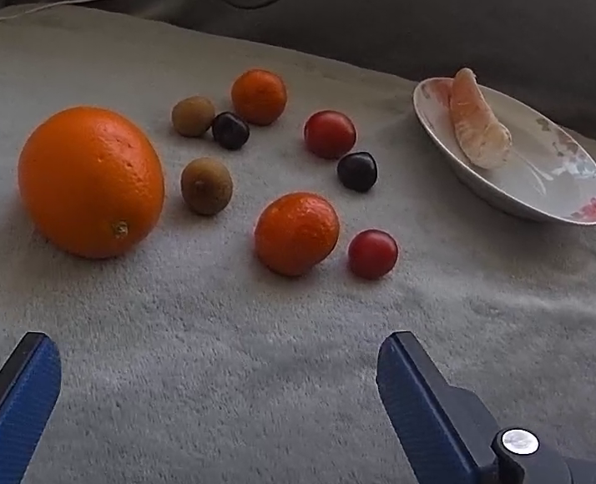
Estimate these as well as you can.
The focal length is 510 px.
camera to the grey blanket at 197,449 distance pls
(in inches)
Approximately 6.6in.

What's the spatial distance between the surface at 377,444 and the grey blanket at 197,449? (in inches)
Approximately 2.7in.

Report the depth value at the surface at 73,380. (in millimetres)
Approximately 171mm.

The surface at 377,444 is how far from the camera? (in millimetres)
Approximately 189mm.

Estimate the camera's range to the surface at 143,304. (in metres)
Approximately 0.206m.

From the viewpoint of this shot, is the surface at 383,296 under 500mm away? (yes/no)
Yes.

